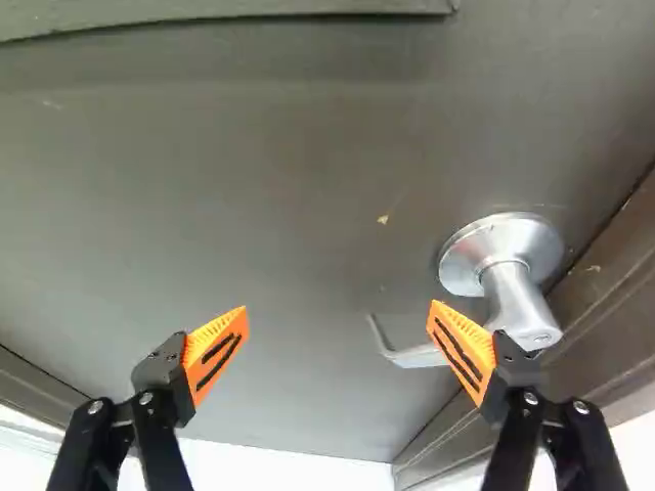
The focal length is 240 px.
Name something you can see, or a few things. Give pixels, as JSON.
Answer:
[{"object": "handle", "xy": [518, 307]}]

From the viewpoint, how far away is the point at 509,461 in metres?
0.081

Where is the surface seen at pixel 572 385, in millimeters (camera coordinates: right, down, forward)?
(199, 108, 198)

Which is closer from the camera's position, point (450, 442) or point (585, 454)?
point (585, 454)

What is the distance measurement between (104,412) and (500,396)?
0.560 feet

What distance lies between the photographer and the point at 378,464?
0.798 metres

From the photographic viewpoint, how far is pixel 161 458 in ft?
0.269

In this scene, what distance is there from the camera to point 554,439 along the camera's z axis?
101 millimetres

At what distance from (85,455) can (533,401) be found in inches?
6.85

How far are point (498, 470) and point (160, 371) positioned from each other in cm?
14.2

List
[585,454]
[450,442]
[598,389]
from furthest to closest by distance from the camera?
[450,442] > [598,389] > [585,454]

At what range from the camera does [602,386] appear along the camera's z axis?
171 millimetres

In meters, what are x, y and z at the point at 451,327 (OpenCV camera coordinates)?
(0.073, 0.045, 0.152)

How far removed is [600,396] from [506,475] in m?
0.174

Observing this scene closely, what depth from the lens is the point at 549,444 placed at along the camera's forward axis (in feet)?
0.337

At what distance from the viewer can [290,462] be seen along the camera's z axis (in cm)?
80.6

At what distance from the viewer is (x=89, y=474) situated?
0.253ft
